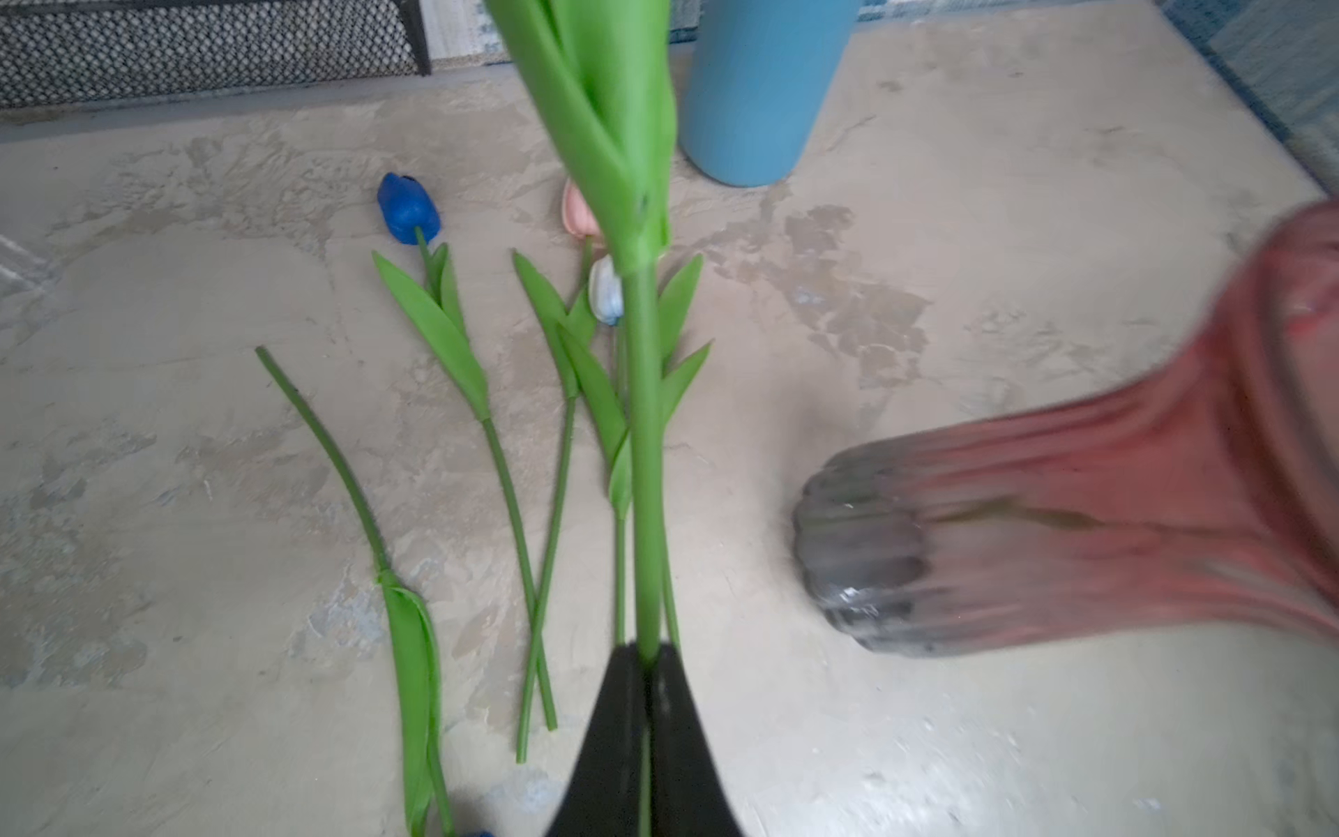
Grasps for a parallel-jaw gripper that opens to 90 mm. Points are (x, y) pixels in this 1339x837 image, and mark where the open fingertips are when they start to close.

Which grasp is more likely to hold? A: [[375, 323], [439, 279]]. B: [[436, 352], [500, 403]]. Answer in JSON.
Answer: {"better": "A", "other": "finger_hits_object"}

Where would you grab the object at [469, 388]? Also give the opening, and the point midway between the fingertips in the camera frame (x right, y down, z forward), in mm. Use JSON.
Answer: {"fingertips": [[388, 368], [504, 325]], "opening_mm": 71, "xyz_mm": [-120, -33, 288]}

